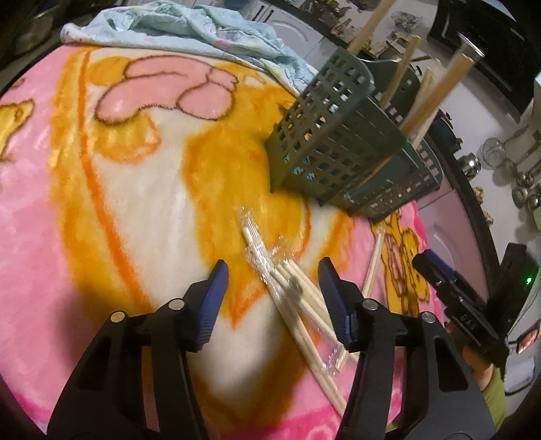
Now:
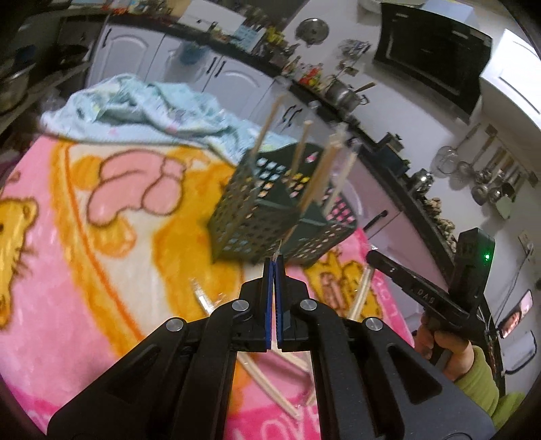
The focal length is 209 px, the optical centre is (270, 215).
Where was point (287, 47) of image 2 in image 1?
[338, 8]
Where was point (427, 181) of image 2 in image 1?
[475, 167]
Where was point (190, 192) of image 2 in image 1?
[243, 104]
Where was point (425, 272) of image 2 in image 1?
[469, 260]
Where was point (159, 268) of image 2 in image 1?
[190, 185]
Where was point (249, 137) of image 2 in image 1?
[309, 71]
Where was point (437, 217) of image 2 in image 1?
[480, 206]
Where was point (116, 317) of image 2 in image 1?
[104, 258]
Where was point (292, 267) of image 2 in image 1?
[360, 220]
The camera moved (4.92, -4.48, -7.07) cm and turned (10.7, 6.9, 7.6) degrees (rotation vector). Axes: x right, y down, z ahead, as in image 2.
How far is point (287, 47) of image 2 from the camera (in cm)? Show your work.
In image 1: (338, 8)
Lens distortion: too large to triangulate
Estimated depth ≈ 140.8 cm
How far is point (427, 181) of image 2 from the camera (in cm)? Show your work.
In image 1: (475, 167)
Lens distortion: too large to triangulate
Estimated depth ≈ 73.1 cm
